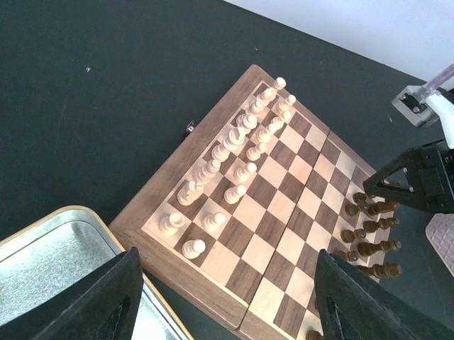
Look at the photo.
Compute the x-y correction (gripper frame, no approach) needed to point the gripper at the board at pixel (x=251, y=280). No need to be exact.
The in-plane displacement from the gripper axis to the board at pixel (x=251, y=280) amounts to 2 centimetres to the right and 14 centimetres down.
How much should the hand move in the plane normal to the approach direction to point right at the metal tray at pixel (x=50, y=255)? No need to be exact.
It's 15 centimetres to the left and 9 centimetres down in the gripper's frame.
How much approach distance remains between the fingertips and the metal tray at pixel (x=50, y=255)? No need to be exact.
Approximately 10 centimetres.
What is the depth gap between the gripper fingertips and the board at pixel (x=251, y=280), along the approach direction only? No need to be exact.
12 centimetres along the approach axis.
